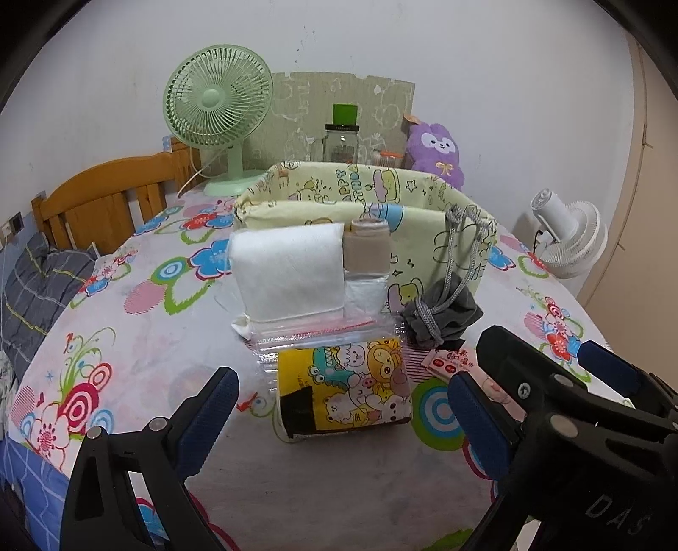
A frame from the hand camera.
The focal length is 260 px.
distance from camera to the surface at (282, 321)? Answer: 17.0cm.
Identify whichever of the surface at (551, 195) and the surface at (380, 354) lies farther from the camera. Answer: The surface at (551, 195).
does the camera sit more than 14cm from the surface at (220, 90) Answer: Yes.
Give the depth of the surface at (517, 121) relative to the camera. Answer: 51.9cm.
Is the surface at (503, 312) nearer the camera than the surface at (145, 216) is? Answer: Yes.
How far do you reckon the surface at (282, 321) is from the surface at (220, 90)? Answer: 42.5cm.
